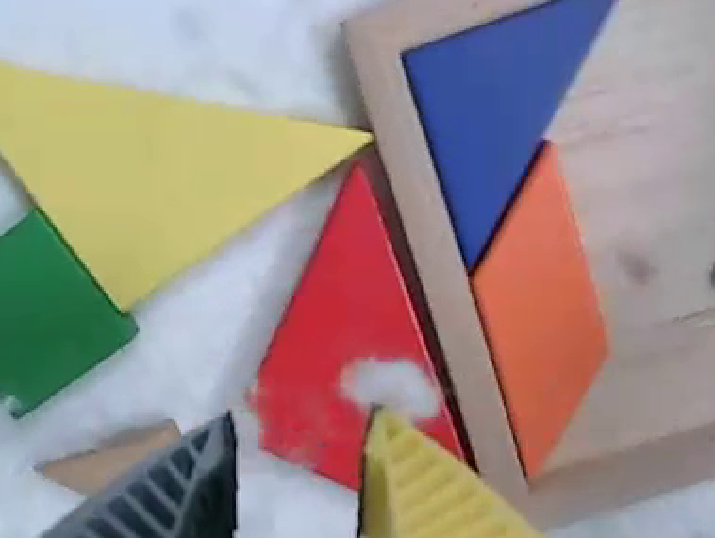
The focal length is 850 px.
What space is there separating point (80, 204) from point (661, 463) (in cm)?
14.7

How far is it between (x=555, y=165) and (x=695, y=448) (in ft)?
0.249

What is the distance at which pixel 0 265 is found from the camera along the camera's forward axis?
0.185 metres

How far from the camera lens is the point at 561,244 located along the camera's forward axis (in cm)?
19.4

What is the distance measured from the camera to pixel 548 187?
0.191m

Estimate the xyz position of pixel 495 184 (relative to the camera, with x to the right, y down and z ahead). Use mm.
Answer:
(30, -19, 192)

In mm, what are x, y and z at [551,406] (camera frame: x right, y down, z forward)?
(44, 32, 200)

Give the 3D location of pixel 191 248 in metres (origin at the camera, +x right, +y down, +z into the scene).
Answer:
(-0.037, -0.005, 0.188)

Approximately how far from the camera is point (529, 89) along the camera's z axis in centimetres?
18.9

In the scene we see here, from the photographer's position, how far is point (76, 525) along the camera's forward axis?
9.8 cm

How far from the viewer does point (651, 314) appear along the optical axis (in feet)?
0.666

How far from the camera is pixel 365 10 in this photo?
7.46 inches

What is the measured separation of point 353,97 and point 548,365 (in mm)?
75

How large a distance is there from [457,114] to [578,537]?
10.6 cm

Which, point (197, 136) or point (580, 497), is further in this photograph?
point (580, 497)

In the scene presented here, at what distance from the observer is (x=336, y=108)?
0.192 meters

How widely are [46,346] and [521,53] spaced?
4.85 inches

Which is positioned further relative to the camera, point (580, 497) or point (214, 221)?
point (580, 497)

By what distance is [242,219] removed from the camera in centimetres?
18.8

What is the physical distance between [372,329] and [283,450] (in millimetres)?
36
